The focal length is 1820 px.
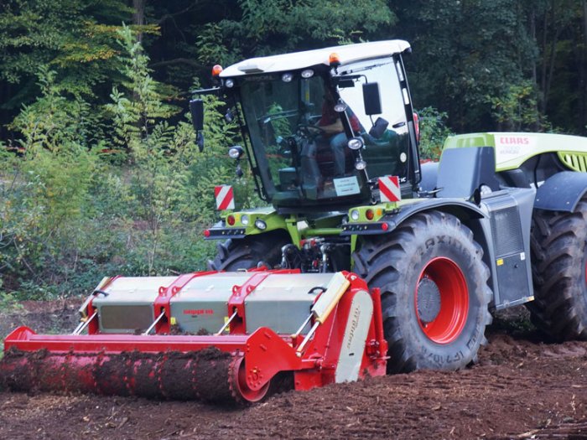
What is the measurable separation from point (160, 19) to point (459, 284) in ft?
120

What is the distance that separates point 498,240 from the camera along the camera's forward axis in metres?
16.4

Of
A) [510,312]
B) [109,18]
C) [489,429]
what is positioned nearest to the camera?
[489,429]

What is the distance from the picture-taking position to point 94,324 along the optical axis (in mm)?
14727

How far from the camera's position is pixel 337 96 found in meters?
14.5

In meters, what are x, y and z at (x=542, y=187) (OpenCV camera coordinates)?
(2.50, -0.33, 18.30)

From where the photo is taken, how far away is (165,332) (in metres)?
14.1

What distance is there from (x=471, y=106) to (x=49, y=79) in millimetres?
27754

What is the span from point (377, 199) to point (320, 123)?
34.0 inches

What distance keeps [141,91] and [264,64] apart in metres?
8.87

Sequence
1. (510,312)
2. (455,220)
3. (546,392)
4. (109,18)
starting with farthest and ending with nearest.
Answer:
1. (109,18)
2. (510,312)
3. (455,220)
4. (546,392)

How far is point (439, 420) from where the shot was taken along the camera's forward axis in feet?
34.8

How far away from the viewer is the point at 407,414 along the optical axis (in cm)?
1092

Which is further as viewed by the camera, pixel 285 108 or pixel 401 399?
pixel 285 108

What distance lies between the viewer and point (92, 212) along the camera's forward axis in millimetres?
26141

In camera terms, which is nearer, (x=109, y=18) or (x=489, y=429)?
(x=489, y=429)

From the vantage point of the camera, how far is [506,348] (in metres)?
16.8

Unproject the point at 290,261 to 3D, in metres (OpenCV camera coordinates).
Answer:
(-0.03, 0.36, 15.77)

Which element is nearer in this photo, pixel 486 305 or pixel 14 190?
pixel 486 305

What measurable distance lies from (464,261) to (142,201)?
11.2 m

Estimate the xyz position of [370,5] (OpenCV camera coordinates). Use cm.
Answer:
(192, -538, 4559)

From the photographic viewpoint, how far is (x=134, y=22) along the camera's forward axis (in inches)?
1847

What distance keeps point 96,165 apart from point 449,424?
17300mm
